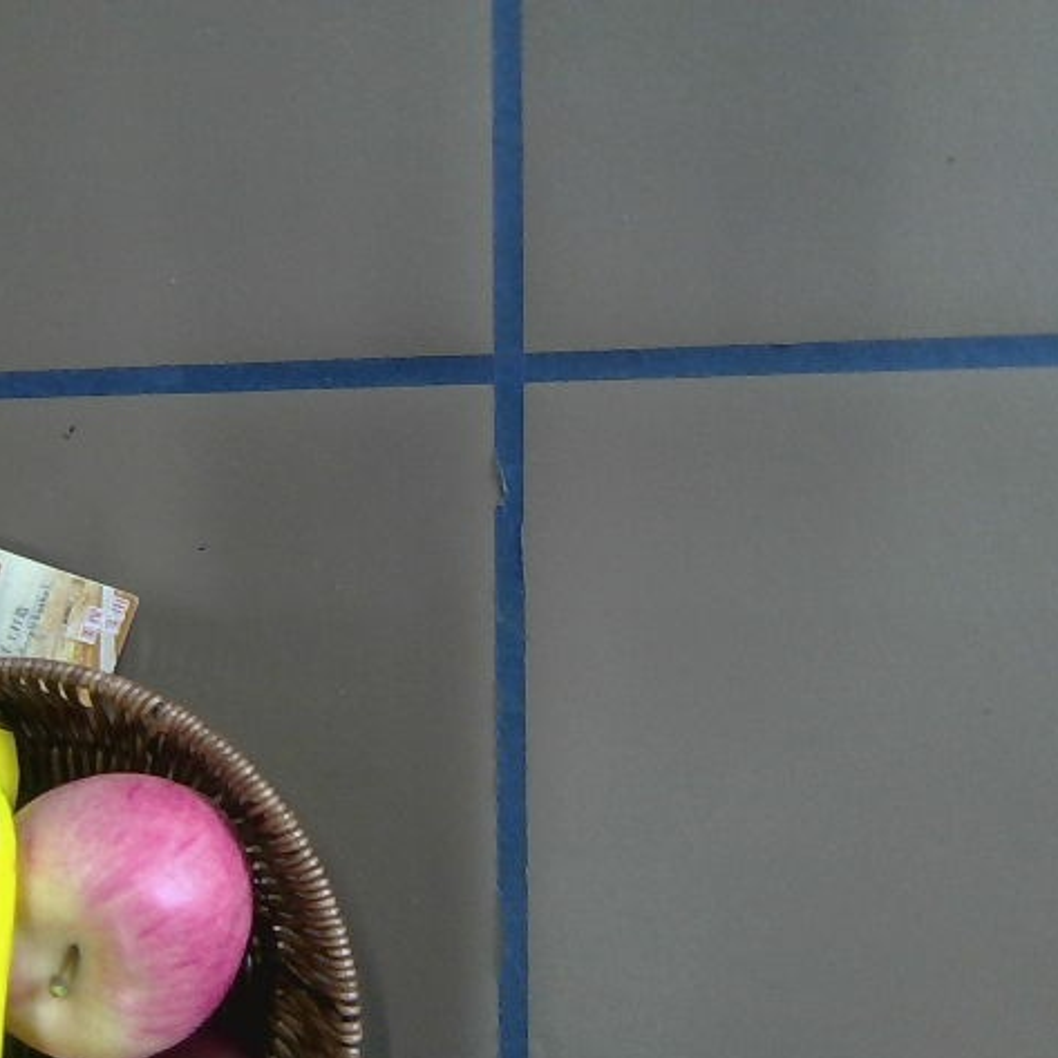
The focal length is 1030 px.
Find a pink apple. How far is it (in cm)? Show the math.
Position in the image: (135, 877)
Opposite edges: (20, 914), (250, 927)
Span in pixels = √((250 - 20)² + (927 - 914)²) = 230 px
Real span ≈ 6.6 cm
Depth = focal length × real span / span in pixels = 1030 × 6.6 / 230 = 29.6 cm
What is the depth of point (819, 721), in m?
0.336
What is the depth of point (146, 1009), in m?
0.289
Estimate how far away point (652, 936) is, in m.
0.346
